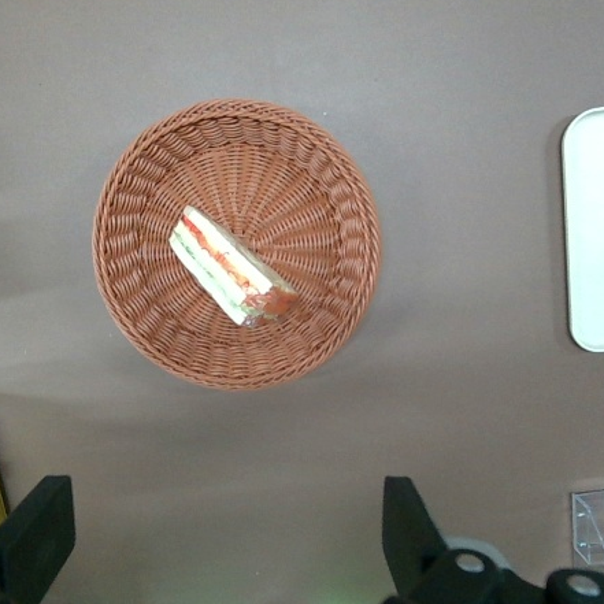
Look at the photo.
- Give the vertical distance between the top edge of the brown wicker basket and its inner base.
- Around 4 centimeters
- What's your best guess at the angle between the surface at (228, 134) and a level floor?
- Around 59 deg
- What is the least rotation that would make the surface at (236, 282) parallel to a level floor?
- Around 44 deg
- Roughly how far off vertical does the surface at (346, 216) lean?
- Around 32 deg
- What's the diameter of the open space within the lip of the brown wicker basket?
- Around 28 centimeters
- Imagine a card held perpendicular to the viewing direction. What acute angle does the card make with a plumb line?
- Around 79 deg
